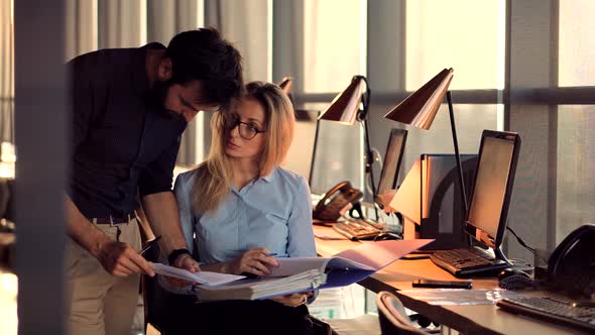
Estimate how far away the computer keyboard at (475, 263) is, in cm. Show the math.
Edge pixels: (439, 267), (508, 260)
Actual size: about 22.0 cm
Size in the image = sqrt((508 - 439)^2 + (267 - 260)^2) = 69 px
Focal length: about 900 px
Distance = focal length * actual size / size in the image = 900 * 22.0 / 69 = 287.0 cm
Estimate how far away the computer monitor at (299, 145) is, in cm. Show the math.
Edge pixels: (309, 109), (296, 173)
Actual size: about 33.3 cm
Size in the image = sqrt((309 - 296)^2 + (173 - 109)^2) = 65 px
Distance = focal length * actual size / size in the image = 900 * 33.3 / 65 = 461.1 cm
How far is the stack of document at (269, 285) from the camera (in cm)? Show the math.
Edge pixels: (196, 296), (326, 279)
Actual size: about 33.5 cm
Size in the image = sqrt((326 - 196)^2 + (296 - 279)^2) = 131 px
Distance = focal length * actual size / size in the image = 900 * 33.5 / 131 = 230.2 cm
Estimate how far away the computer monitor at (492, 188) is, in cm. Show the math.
Edge pixels: (506, 131), (485, 245)
Actual size: about 35.9 cm
Size in the image = sqrt((506 - 485)^2 + (245 - 131)^2) = 116 px
Distance = focal length * actual size / size in the image = 900 * 35.9 / 116 = 278.5 cm
